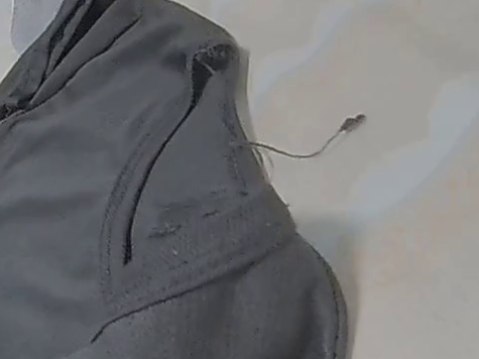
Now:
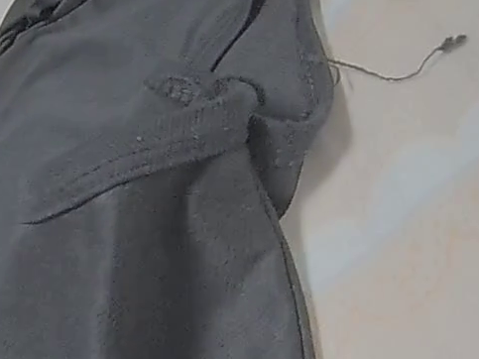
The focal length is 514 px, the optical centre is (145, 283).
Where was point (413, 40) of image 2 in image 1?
[319, 120]
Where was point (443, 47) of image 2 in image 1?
[345, 126]
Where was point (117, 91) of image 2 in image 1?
[81, 175]
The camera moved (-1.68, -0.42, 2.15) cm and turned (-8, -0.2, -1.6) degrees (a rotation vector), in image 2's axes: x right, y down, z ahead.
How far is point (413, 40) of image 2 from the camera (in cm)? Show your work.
In image 1: (319, 120)
Lens distortion: too large to triangulate
Depth by eye ≈ 12.6 cm
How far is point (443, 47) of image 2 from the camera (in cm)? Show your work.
In image 1: (345, 126)
Lens distortion: too large to triangulate
Depth by eye ≈ 11.8 cm
